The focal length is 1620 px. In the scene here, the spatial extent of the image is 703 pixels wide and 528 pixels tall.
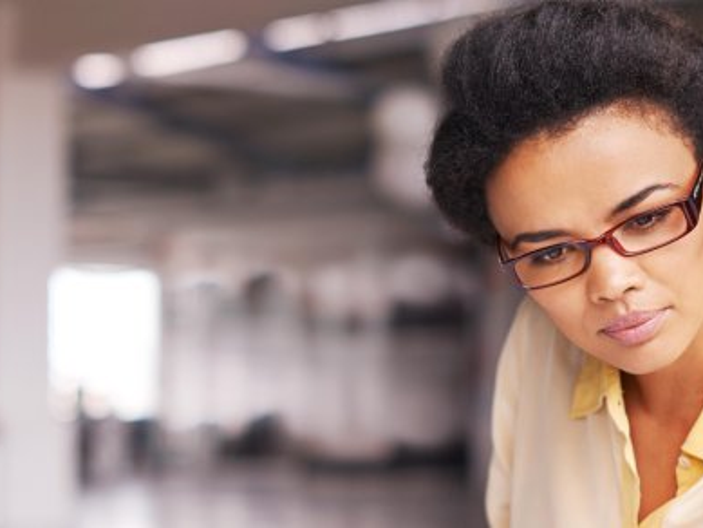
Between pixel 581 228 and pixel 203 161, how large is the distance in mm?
16574

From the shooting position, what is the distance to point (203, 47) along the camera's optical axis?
1186cm

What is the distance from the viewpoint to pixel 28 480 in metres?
9.46

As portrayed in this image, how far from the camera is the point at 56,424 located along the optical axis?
9590mm

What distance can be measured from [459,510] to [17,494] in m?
4.29

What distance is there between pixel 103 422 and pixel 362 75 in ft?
23.8

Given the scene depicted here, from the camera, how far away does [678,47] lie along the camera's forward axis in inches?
56.7

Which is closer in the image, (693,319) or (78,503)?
(693,319)

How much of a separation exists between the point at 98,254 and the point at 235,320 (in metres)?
3.19

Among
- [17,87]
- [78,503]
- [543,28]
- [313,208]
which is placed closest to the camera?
[543,28]

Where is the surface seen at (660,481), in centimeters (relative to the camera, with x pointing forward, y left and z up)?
(155, -30, -21)

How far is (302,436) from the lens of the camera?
55.2 ft

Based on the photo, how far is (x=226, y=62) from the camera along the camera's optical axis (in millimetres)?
12117

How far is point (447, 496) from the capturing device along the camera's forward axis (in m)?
14.1

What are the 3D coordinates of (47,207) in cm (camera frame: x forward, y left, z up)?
(951, 177, 33)

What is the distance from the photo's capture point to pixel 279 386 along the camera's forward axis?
1709cm

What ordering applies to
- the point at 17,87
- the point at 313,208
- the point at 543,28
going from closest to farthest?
the point at 543,28
the point at 17,87
the point at 313,208

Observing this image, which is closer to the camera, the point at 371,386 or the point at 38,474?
the point at 38,474

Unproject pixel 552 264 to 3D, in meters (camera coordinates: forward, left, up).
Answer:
(1.44, -0.18, 0.00)

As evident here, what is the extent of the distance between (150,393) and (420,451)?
459 centimetres

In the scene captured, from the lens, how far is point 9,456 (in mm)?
9335

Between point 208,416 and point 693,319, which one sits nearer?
point 693,319

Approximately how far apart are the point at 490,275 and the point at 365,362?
109 inches
